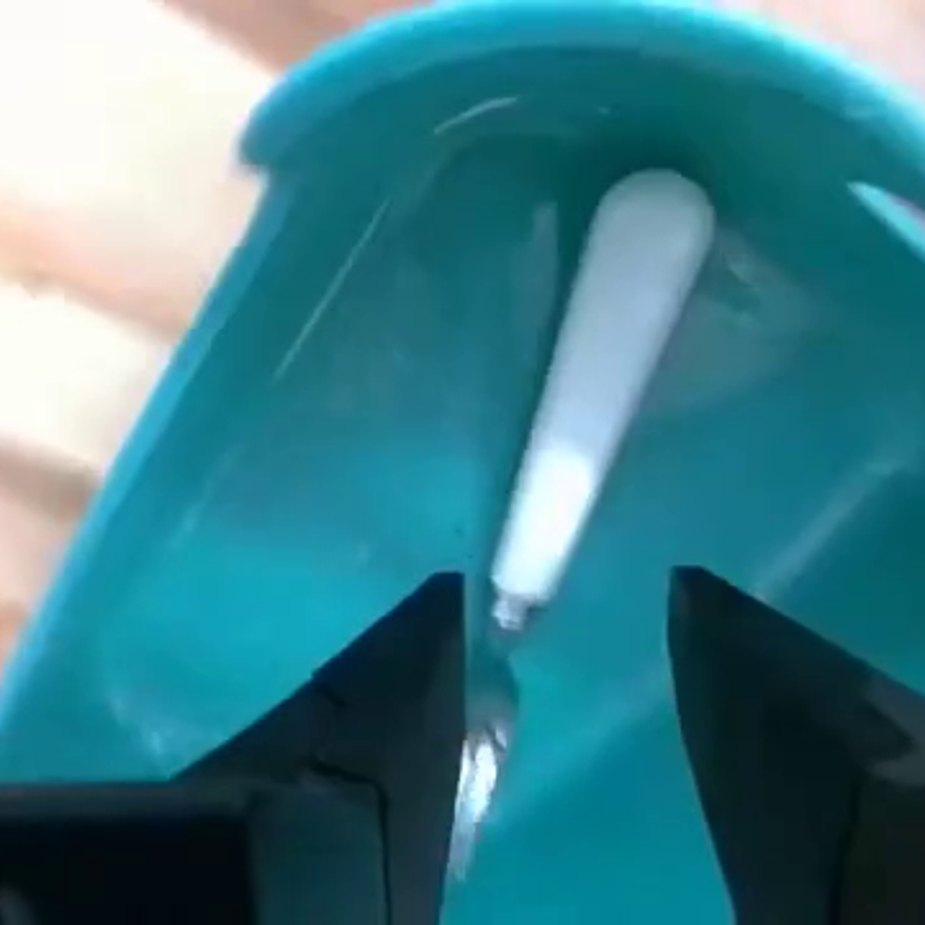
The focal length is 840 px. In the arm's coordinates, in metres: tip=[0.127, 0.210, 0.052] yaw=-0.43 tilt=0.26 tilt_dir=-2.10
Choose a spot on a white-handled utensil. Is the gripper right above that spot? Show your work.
White-handled utensil: at (589, 361)
Going straight down, the gripper lands at: (557, 396)
Offset right in the picture ≈ 0.006 m
Offset up in the picture ≈ 0.007 m
Picture right, in the arm's axes = (cos(yaw), sin(yaw)) = (cos(-0.43), sin(-0.43)) = (0.909, -0.417)
Picture up, in the arm's axes = (-sin(yaw), cos(yaw)) = (0.417, 0.909)
Move = offset right × picture right + offset up × picture up = 0.006 × (0.909, -0.417) + 0.007 × (0.417, 0.909) = (0.008, 0.004) m
Target = tip + move = (0.127, 0.210) + (0.008, 0.004) = (0.135, 0.214) m
Length of the move = √(0.008² + 0.004²) = 0.009 m
Lined up (within 0.02 m)? 0.009 < 0.02, so yes
